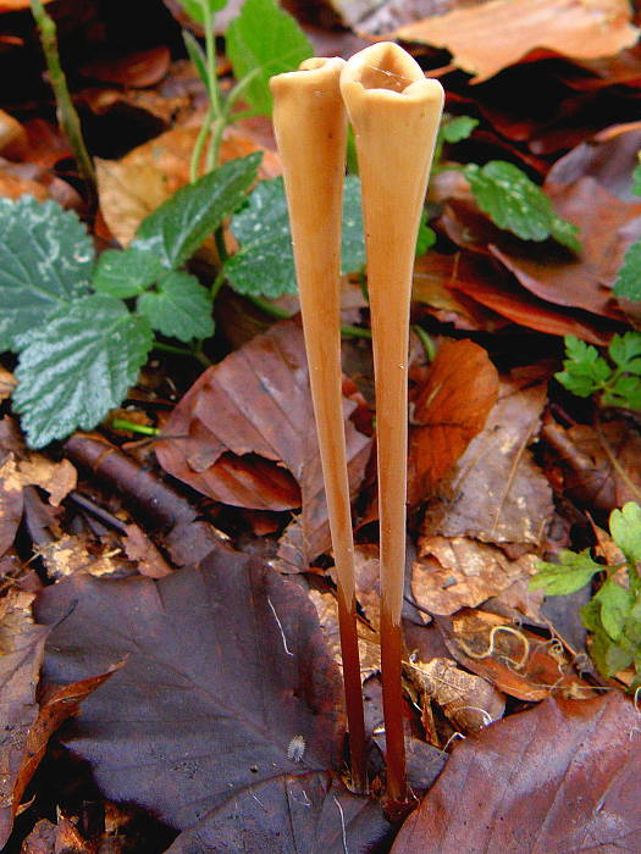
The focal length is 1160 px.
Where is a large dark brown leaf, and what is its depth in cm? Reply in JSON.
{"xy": [195, 683], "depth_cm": 17.7}
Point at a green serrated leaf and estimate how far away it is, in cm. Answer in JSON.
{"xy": [78, 366], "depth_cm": 21.8}
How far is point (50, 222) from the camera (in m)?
0.236
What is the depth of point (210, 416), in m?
0.214
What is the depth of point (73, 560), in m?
0.198
